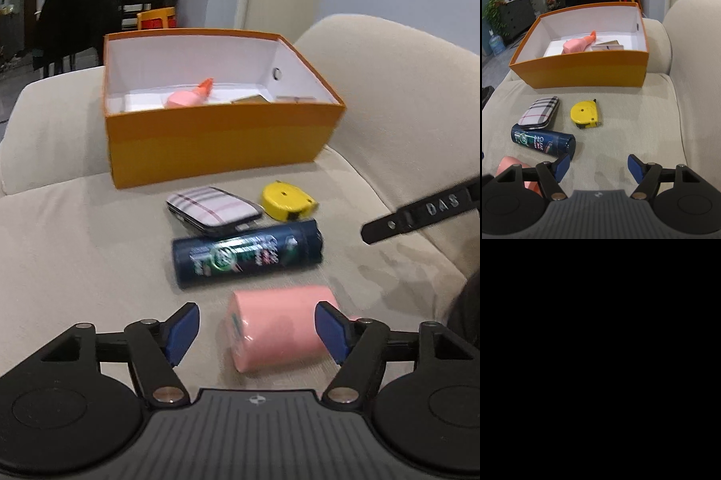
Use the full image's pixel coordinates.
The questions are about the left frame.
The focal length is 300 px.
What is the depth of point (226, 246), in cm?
23.2
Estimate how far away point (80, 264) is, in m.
0.24
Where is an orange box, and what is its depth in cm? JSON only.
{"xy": [215, 146], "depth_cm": 32.4}
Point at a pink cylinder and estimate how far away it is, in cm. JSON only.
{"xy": [280, 332], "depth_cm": 18.0}
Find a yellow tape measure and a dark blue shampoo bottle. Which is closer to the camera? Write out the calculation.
Yellow tape measure: pixel (286, 200), depth: about 30.9 cm
Dark blue shampoo bottle: pixel (247, 252), depth: about 23.5 cm
Comparison: 23.5 < 30.9
Closer: dark blue shampoo bottle
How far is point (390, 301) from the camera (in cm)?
27.0
